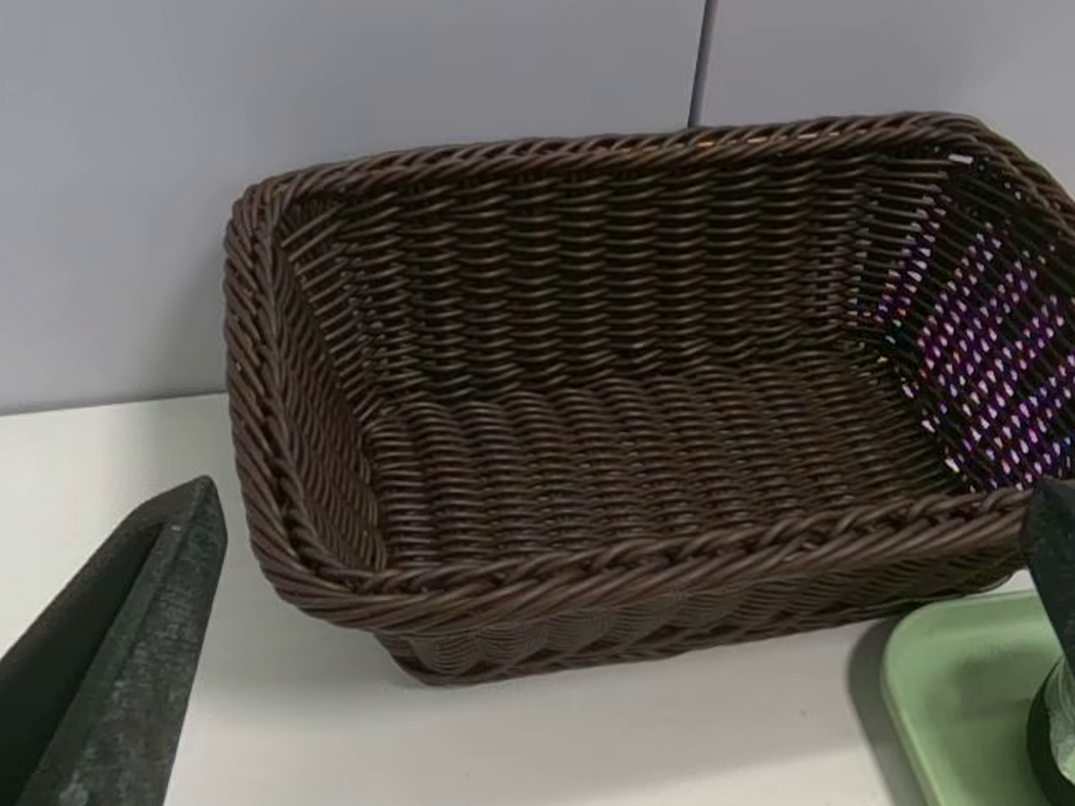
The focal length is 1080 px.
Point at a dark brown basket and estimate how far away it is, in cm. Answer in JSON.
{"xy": [665, 383], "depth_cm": 45.6}
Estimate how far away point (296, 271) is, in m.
0.385
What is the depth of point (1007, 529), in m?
0.296
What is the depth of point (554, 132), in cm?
39.6
